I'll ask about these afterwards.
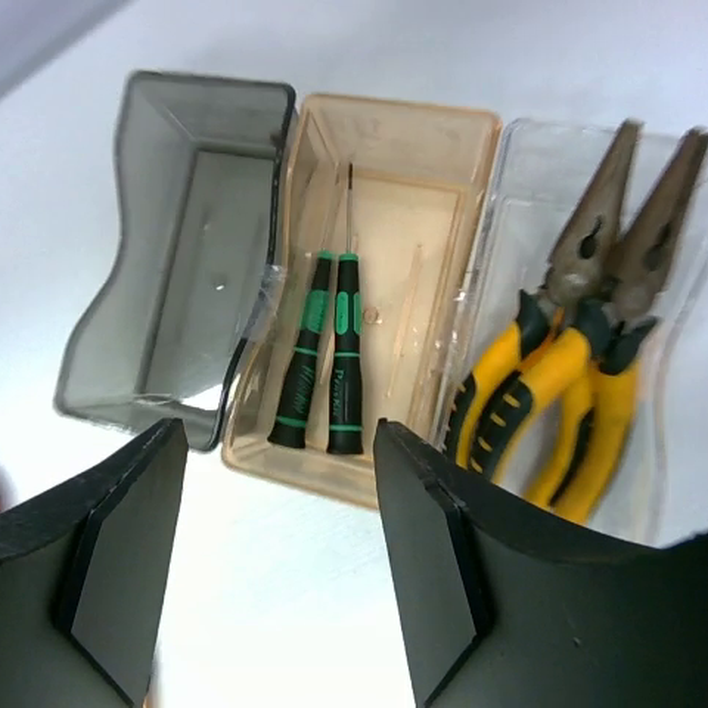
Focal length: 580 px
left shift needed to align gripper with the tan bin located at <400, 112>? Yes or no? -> No
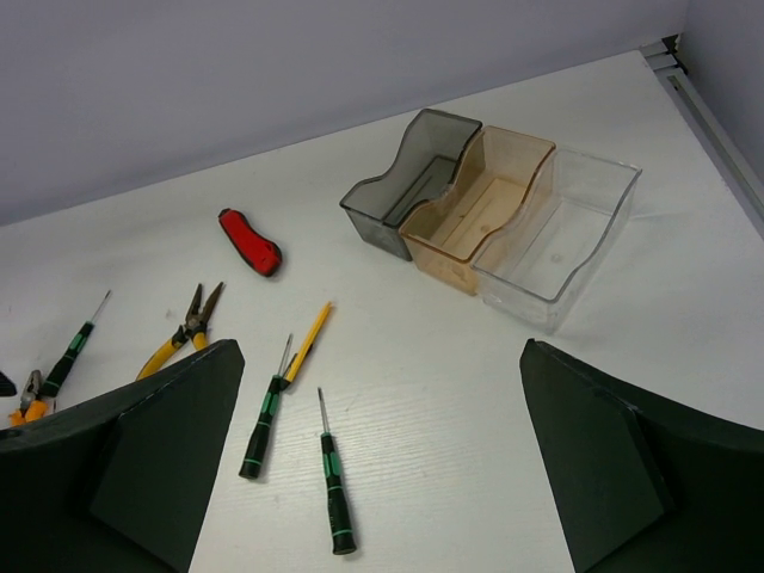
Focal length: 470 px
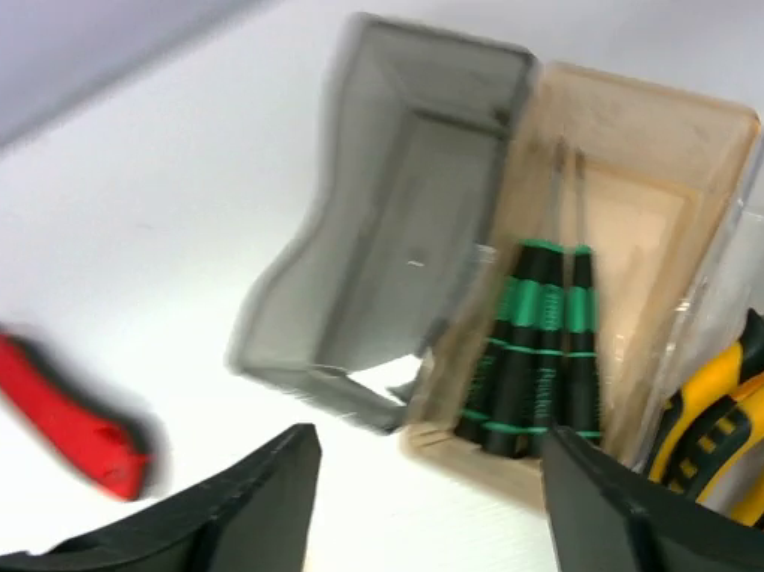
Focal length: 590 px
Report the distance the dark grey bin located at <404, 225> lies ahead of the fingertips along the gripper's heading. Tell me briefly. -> Still 16.6cm.
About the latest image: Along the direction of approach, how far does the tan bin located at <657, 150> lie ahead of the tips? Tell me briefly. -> Something like 14.8cm.
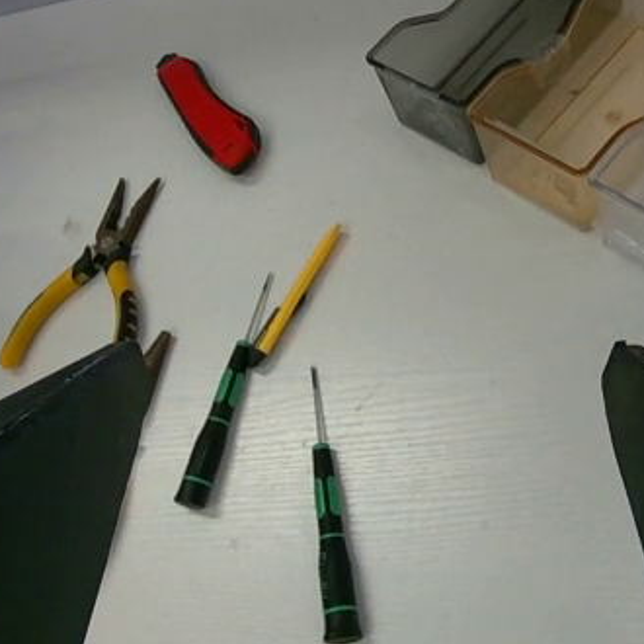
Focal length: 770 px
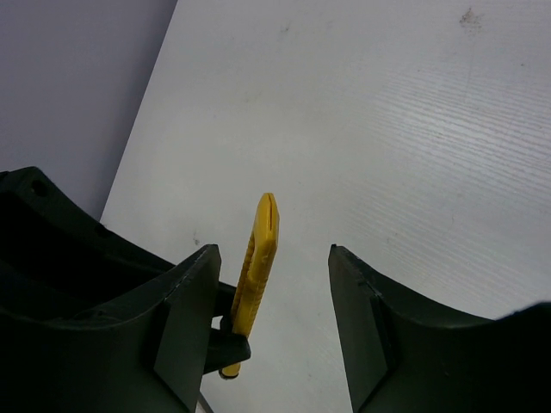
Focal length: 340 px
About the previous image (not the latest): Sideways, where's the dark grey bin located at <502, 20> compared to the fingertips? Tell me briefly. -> Roughly 8.9cm right for the dark grey bin located at <502, 20>.
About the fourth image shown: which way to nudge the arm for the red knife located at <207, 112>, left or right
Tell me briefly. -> Looks like left.
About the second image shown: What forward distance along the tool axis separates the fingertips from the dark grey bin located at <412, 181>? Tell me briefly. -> 38.0cm ahead.
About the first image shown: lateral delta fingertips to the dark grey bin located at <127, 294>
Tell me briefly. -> Just about 7.5cm left.
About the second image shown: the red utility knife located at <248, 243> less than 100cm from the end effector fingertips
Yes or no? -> Yes
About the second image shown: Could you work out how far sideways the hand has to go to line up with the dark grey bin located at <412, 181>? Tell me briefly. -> Best guess: 3.9cm right.
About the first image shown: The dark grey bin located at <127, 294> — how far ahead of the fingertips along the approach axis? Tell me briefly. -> Approx. 12.9cm.
